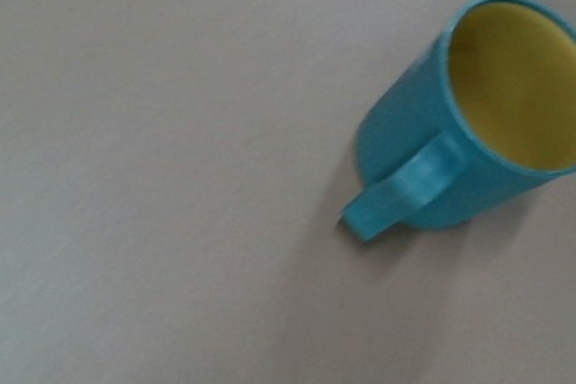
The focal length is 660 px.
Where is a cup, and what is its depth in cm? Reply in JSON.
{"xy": [500, 110], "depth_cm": 31.8}
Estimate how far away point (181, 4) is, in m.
0.33
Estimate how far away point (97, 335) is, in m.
0.27
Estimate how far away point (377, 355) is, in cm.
30.5
